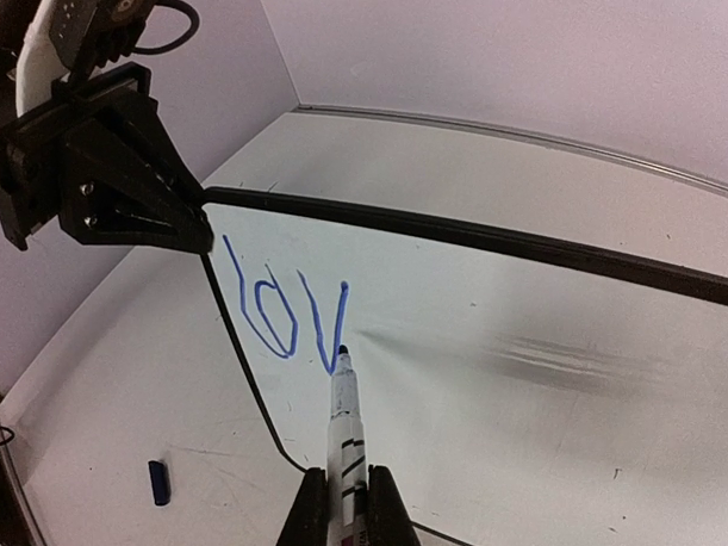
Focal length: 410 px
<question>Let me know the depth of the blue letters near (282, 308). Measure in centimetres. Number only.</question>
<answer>16.8</answer>
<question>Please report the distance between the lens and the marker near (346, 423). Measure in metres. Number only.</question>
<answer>0.108</answer>
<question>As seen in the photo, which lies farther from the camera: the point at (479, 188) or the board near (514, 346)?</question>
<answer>point at (479, 188)</answer>
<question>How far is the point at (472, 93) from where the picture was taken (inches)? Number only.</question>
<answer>21.2</answer>
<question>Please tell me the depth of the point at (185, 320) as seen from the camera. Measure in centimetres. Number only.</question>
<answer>42.5</answer>
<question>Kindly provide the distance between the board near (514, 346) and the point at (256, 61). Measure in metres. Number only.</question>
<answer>0.706</answer>
